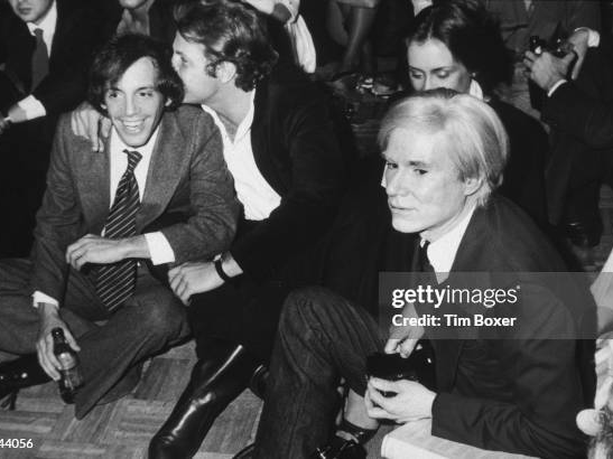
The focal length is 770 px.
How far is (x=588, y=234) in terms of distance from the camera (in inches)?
131

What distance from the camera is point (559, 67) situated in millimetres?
2781

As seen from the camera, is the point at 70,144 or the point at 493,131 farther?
the point at 70,144

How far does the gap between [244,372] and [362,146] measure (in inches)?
45.0

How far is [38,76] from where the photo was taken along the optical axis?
3558mm

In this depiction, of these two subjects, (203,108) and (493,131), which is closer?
(493,131)

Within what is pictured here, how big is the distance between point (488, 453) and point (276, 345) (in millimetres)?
652

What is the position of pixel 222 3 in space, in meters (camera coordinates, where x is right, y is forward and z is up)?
(-0.27, 2.53, 0.74)

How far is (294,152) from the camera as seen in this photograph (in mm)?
2419

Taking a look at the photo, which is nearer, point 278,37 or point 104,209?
point 104,209

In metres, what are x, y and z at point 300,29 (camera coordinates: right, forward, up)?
(-0.03, 3.62, 0.94)

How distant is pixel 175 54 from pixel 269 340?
0.98 metres

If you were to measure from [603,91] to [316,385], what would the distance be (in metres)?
1.84

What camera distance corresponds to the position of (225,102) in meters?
2.55

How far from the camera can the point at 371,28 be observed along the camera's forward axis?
433cm

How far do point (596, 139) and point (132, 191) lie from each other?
1595 millimetres

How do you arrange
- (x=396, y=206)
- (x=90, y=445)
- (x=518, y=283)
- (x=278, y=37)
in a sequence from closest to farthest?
(x=518, y=283)
(x=396, y=206)
(x=90, y=445)
(x=278, y=37)

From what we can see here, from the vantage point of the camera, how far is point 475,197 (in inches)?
71.7

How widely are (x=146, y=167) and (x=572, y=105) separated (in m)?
1.47

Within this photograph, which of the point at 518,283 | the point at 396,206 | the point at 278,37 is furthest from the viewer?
the point at 278,37

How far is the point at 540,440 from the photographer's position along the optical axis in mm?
1508

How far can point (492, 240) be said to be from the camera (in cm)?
170

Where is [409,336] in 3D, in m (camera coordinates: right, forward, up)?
(0.26, 1.94, -0.27)
